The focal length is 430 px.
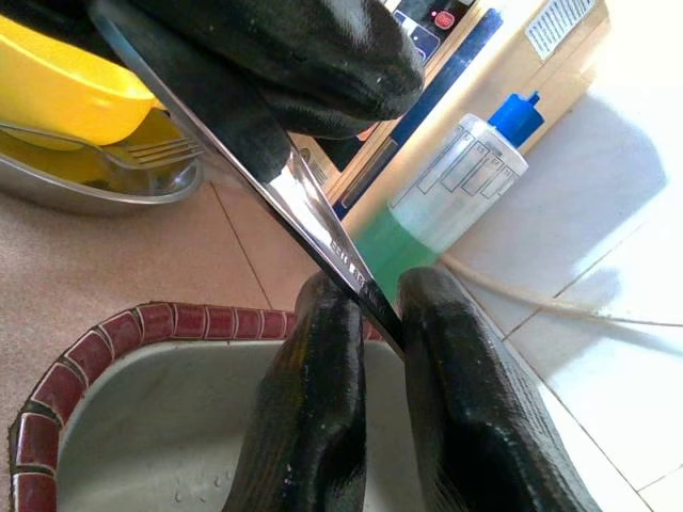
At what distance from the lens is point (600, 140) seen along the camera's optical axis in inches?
16.84

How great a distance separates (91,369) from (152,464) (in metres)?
0.147

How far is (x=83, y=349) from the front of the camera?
17.4 cm

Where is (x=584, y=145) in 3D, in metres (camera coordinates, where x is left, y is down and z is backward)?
(-0.249, -0.108, -0.435)

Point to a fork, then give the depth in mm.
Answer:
(160, 148), 286 mm

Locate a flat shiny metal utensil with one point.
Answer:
(321, 235)

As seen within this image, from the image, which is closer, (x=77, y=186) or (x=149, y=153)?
(x=77, y=186)

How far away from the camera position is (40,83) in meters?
0.204

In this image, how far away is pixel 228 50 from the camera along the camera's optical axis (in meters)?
0.064

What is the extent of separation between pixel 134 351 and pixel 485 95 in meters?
0.291

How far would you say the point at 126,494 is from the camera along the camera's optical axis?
273 mm

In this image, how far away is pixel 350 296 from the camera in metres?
0.078

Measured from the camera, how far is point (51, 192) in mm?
203

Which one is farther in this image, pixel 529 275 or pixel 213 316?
pixel 529 275

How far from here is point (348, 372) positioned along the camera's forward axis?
0.064 m

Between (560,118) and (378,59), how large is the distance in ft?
1.489

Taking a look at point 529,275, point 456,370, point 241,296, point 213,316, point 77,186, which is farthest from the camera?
point 529,275

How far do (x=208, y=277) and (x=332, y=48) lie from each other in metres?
0.215

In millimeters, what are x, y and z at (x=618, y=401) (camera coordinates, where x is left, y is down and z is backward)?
(-246, 134, -377)
